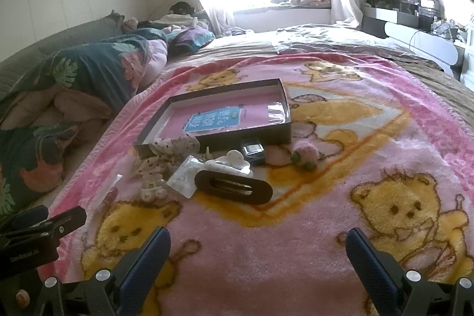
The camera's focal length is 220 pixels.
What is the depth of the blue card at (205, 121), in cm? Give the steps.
Actual size ≈ 12.5 cm
Endpoints: (184, 126), (240, 114)
Size in pixels = √((240 − 184)² + (126 − 114)²) = 57 px
Depth = focal length × actual size / size in pixels = 220 × 12.5 / 57 = 48.2 cm
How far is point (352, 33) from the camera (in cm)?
124.1
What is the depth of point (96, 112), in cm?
55.7
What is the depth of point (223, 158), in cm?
31.5
